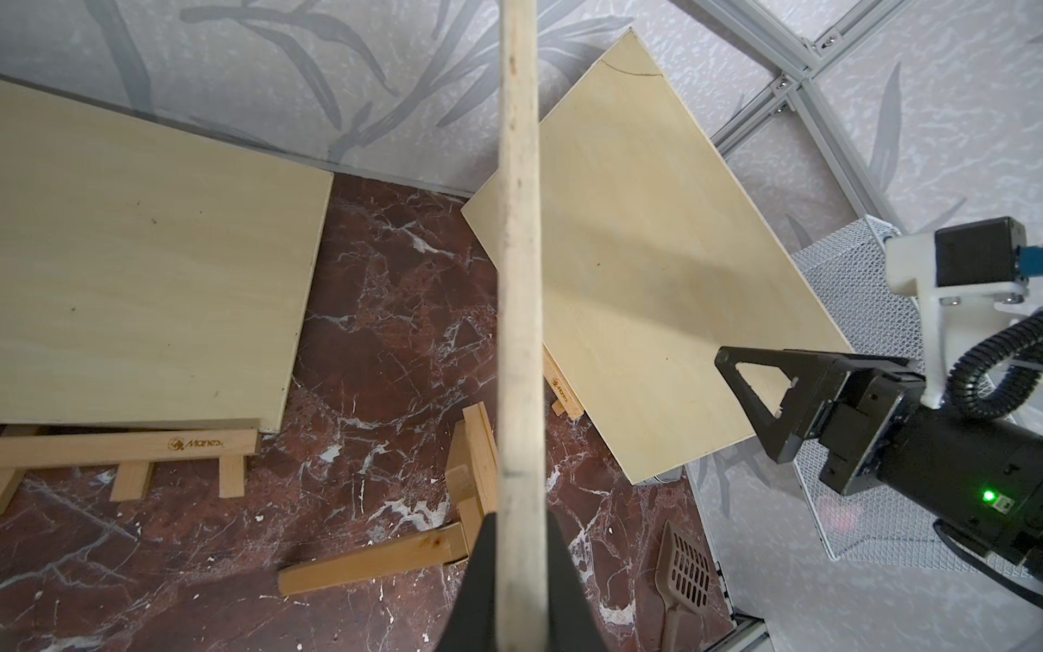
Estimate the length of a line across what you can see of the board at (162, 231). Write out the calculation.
Actual span ≈ 30.5 cm
Edges: (156, 426), (166, 126)
Apparent span = √((166 - 156)² + (426 - 126)²) = 300 px
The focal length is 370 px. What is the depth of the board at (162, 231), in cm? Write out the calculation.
Distance from the camera = focal length × actual span / apparent span = 370 × 30.5 / 300 = 37.6 cm
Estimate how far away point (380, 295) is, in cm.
49.6
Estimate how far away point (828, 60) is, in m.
0.52
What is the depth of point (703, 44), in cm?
50.7
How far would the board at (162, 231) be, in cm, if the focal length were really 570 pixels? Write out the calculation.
Distance from the camera = focal length × actual span / apparent span = 570 × 30.5 / 300 = 58.0 cm
